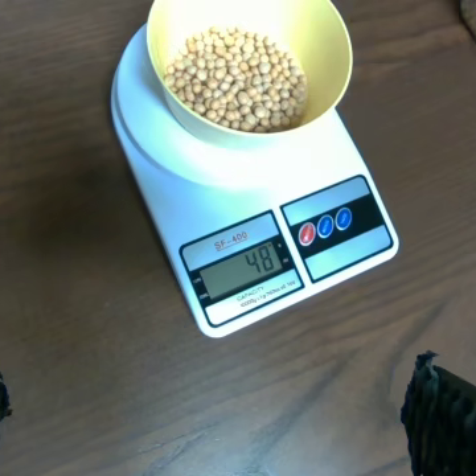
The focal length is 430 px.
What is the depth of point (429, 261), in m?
0.311
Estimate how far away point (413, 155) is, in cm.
33.2
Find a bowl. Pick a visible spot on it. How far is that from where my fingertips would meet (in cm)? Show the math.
Where the fingertips would meet: at (204, 390), depth: about 9.5 cm
Bowl: at (303, 24), depth: about 27.3 cm
Forward = object depth - fingertip depth = 27.3 - 9.5 = 17.8 cm
Right of the fingertips: about 6.1 cm
Down from the fingertips: about -17.1 cm
Straight-line distance = sqrt(forward^2 + right^2 + down^2) = sqrt(17.8^2 + 6.1^2 + (-17.1)^2) = 25.4 cm
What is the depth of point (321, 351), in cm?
28.4
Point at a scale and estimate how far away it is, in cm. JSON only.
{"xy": [271, 217], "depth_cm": 28.1}
